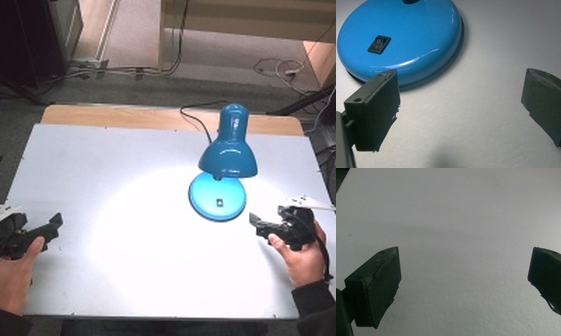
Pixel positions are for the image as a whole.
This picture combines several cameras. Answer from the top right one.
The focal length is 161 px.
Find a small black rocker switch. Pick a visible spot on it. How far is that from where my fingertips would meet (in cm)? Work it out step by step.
Where the fingertips would meet: at (461, 88), depth ≈ 11.2 cm
Small black rocker switch: at (379, 44), depth ≈ 15.5 cm
Ahead = object depth - fingertip depth = 15.5 - 11.2 = 4.3 cm
Right of the fingertips ≈ -7.6 cm
Down from the fingertips ≈ -4.0 cm
Distance = √(ahead² + right² + down²) = √(4.3² + (-7.6)² + (-4.0)²) = 9.6 cm
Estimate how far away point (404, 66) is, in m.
0.145
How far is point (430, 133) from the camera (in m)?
0.135
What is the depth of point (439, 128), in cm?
13.6
